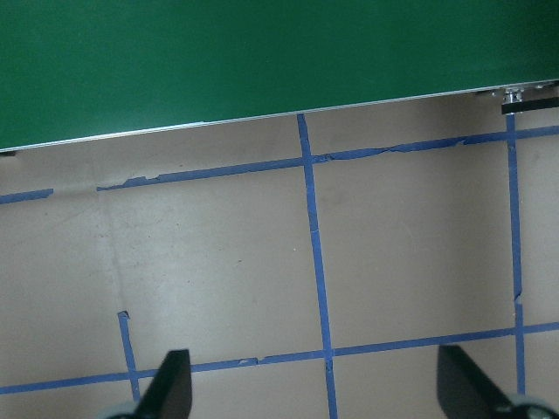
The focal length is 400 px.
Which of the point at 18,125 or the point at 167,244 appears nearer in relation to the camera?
the point at 18,125

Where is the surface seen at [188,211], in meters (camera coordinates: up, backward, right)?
(-0.003, -0.480, -0.113)

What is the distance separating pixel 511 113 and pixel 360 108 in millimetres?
158

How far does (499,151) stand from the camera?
1.548ft

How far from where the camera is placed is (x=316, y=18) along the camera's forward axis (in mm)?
384

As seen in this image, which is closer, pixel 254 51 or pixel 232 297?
pixel 254 51

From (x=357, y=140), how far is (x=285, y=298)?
20.8cm

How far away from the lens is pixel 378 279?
492mm

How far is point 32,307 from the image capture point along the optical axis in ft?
1.62

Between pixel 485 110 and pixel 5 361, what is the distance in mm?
659

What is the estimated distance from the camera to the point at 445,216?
0.48 m

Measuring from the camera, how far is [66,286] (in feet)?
1.61

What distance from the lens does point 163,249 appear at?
0.49m

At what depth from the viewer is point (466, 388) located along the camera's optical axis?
122 millimetres

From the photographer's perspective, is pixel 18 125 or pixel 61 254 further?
pixel 61 254

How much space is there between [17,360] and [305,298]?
0.37 metres

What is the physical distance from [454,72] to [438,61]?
19 millimetres

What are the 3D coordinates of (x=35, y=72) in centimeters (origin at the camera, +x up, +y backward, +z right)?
(13.0, -38.4, -23.6)

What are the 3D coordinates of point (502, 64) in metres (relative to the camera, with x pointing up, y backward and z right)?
(0.141, -0.391, 0.213)

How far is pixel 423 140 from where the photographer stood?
1.542 ft

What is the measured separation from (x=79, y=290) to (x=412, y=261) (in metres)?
0.41
